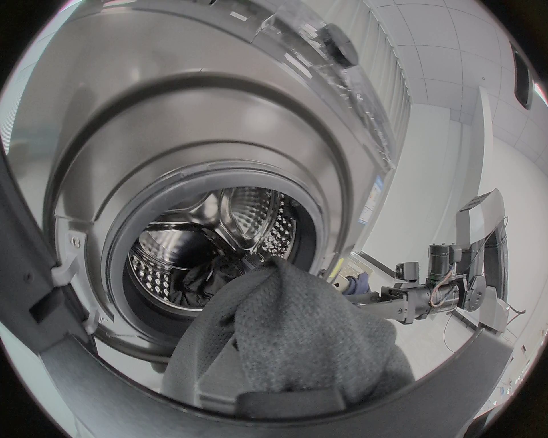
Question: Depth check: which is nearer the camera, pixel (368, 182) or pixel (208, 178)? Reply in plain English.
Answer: Pixel (208, 178).

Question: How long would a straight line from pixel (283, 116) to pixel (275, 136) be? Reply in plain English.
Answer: Roughly 0.9 inches in a straight line.

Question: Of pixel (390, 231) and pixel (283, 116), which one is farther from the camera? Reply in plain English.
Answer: My answer is pixel (390, 231).

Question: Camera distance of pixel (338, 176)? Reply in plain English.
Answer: Somewhere near 8.1 inches.

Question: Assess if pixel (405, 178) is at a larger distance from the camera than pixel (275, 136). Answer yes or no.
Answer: Yes

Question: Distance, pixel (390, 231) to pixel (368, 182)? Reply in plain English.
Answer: roughly 86.2 inches

